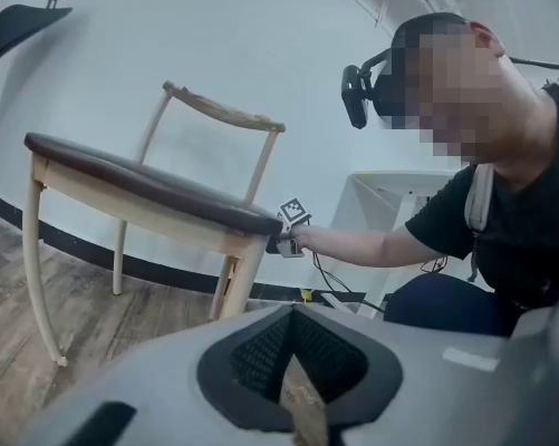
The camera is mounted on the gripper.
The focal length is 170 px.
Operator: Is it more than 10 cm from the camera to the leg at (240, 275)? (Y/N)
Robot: Y.
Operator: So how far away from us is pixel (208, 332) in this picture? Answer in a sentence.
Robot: The camera is separated from pixel (208, 332) by 7.2 cm.
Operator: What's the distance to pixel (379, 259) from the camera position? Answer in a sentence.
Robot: From the lens, pixel (379, 259) is about 36.9 cm away.
